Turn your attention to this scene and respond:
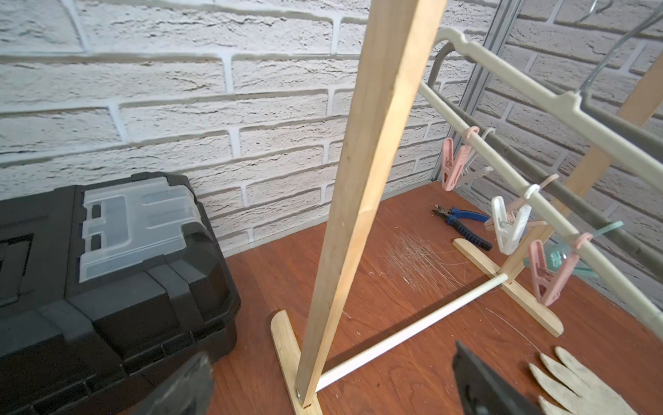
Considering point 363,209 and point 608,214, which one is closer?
point 363,209

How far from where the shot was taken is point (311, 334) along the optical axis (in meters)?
0.226

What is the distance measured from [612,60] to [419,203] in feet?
1.426

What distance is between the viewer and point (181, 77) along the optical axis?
32.5cm

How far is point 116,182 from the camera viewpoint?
306mm

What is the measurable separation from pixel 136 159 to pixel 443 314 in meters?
0.505

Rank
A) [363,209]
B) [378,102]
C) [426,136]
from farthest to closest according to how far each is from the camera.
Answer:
[426,136]
[363,209]
[378,102]

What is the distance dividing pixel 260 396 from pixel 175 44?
1.358 ft

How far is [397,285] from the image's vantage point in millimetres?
458

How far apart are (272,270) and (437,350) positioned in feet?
0.981

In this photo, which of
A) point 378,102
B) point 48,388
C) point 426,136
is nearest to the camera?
point 378,102

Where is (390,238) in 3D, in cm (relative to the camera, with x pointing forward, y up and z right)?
(54.8, -6.6, 13.1)

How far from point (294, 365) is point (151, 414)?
0.317 metres

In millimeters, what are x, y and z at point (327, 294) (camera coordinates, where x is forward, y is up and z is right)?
(181, -60, -3)

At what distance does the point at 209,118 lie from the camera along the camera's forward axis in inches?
14.41

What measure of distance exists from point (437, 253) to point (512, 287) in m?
0.147

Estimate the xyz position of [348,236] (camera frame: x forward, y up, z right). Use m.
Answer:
(0.144, -0.016, 0.010)

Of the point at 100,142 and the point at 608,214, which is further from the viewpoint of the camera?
the point at 608,214

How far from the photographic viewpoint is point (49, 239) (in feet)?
0.768

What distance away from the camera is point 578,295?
0.494m

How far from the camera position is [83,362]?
20.8cm

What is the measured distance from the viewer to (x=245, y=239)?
0.512 meters
